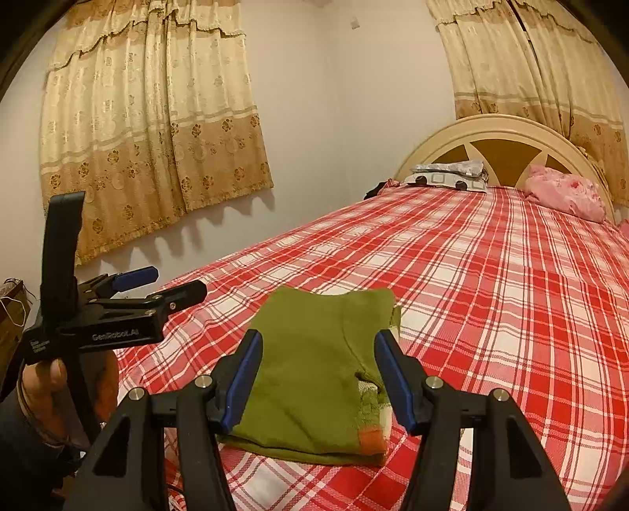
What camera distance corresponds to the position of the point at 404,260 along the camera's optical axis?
0.535m

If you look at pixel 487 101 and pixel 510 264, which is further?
pixel 487 101

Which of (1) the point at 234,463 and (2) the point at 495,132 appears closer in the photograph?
(1) the point at 234,463

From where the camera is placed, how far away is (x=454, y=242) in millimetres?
575

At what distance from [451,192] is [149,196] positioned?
1.711 metres

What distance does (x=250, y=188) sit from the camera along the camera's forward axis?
4.949 ft

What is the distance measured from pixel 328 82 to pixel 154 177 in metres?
1.765

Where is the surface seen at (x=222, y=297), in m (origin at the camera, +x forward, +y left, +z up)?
(0.511, 0.211, -0.062)

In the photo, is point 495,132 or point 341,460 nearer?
point 341,460

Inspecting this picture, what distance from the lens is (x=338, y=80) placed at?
5.933 ft

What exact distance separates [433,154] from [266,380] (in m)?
1.923

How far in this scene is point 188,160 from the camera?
1139 mm

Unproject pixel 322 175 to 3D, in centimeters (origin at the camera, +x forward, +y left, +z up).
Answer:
(200.0, -5.3, 82.5)

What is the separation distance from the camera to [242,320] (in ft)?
1.403

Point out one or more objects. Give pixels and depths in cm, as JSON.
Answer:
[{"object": "small olive-green garment", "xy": [315, 377], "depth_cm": 23.6}, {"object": "red plaid bedspread", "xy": [491, 295], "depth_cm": 36.2}]

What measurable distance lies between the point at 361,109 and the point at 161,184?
178.3cm

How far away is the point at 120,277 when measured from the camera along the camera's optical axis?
0.616 feet

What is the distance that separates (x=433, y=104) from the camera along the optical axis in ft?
4.553
